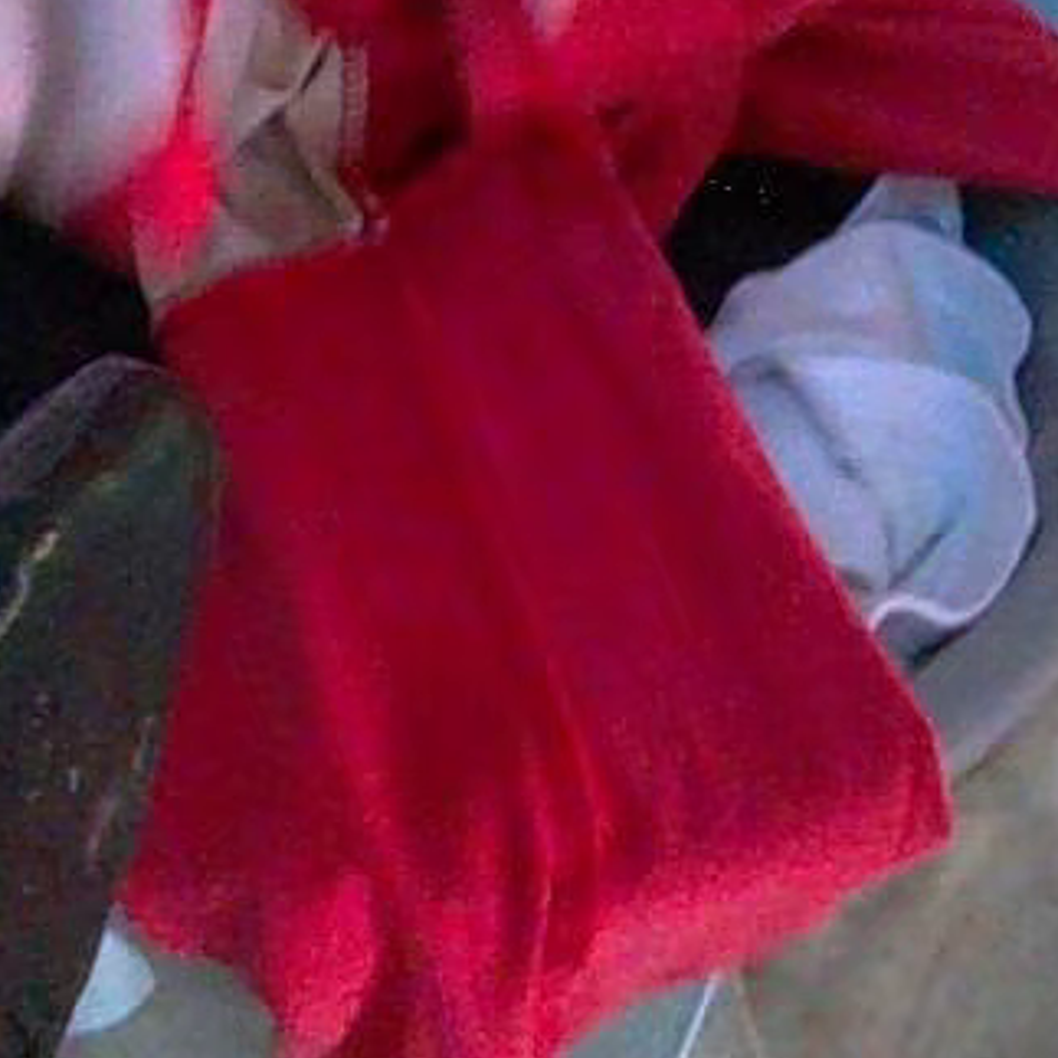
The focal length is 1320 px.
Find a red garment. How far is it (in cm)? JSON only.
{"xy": [542, 728], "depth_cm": 18.0}
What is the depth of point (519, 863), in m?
0.168
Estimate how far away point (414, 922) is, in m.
0.166
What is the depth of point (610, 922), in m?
0.170
